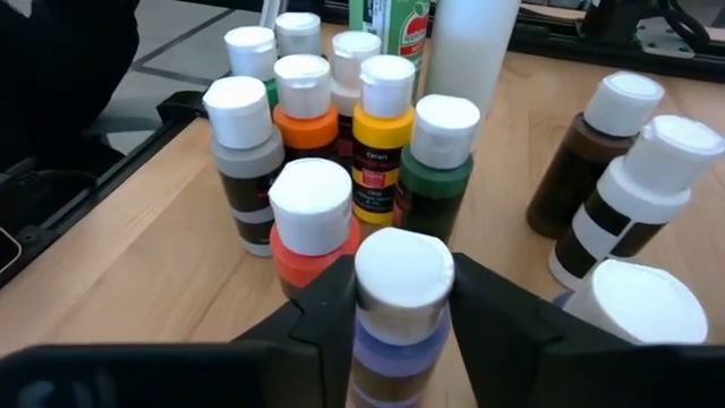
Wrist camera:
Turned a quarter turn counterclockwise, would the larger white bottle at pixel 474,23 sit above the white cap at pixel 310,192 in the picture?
Yes
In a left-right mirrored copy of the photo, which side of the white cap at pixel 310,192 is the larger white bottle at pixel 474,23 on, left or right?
Left
